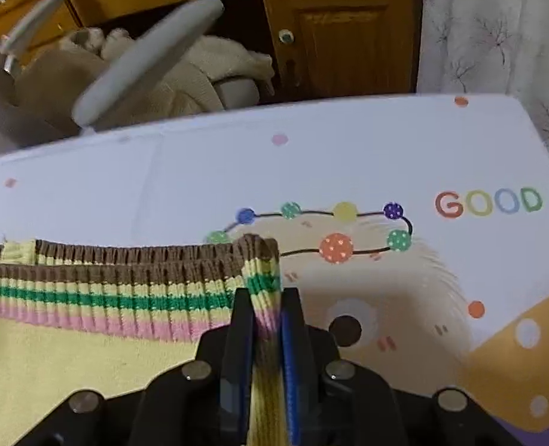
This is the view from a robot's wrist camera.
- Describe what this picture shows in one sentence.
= A black gripper holds the edge of a yellow knit garment with brown, green and pink striped ribbing over a white surface printed with colourful dots and lettering.
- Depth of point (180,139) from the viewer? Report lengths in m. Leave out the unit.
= 0.299
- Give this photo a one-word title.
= Knitwear
